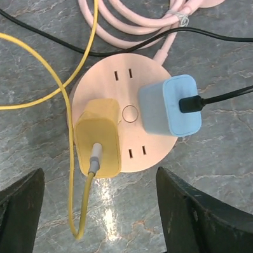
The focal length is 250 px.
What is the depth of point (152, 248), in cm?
26.1
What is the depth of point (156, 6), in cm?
23.8
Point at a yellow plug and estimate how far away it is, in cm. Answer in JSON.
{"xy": [98, 144], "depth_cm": 15.3}
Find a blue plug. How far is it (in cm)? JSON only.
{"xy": [169, 114], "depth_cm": 17.3}
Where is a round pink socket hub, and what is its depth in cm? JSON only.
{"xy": [132, 87], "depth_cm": 21.0}
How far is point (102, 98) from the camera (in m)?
0.18
